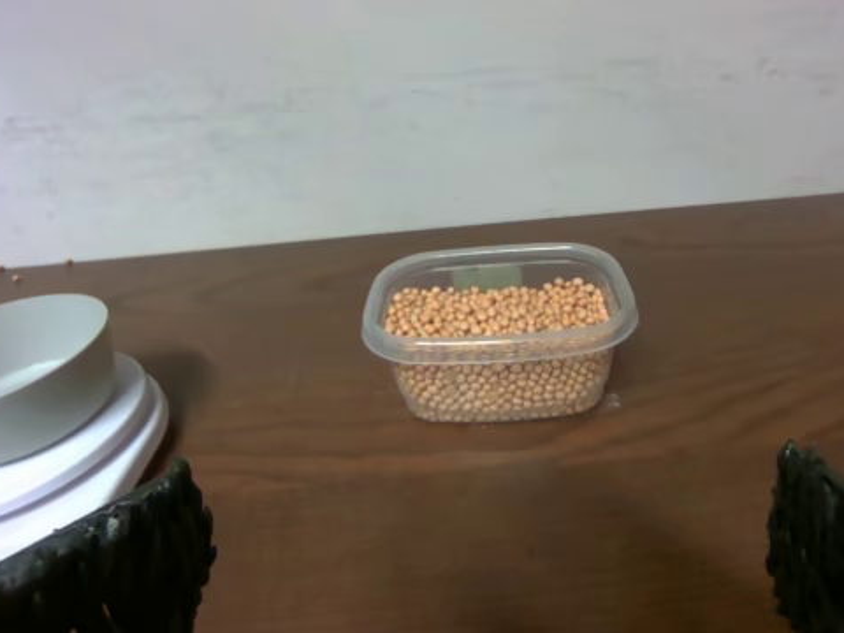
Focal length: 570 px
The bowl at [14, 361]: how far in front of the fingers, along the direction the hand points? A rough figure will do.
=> Approximately 24 centimetres
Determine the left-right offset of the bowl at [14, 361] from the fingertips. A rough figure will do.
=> Left: 29 centimetres
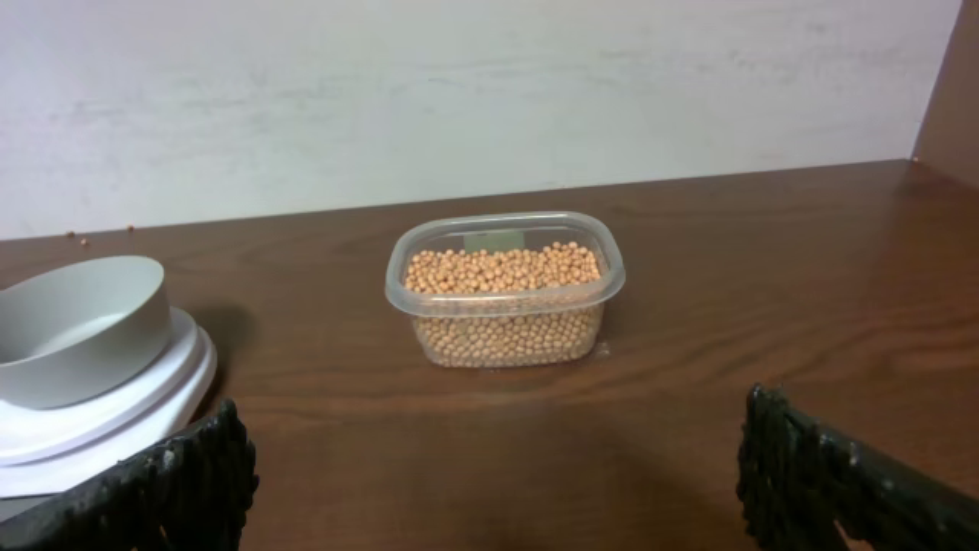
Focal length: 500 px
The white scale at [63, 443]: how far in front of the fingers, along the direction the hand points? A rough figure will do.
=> Approximately 14 centimetres
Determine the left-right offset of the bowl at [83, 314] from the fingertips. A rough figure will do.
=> Left: 29 centimetres
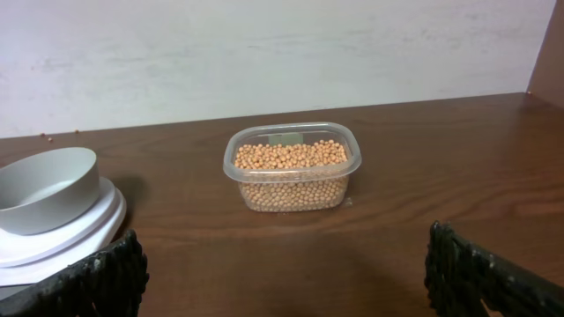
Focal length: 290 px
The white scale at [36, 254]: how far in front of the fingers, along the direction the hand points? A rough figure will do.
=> Approximately 14 centimetres
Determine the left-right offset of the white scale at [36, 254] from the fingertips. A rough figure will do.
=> Left: 24 centimetres
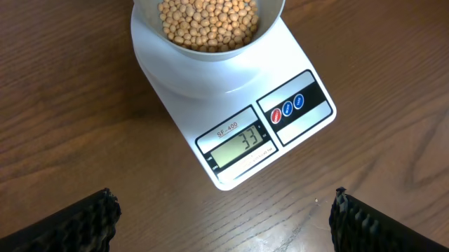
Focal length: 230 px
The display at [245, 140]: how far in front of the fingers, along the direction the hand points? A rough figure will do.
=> Approximately 13 centimetres
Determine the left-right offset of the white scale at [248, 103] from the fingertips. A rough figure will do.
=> Right: 2 centimetres
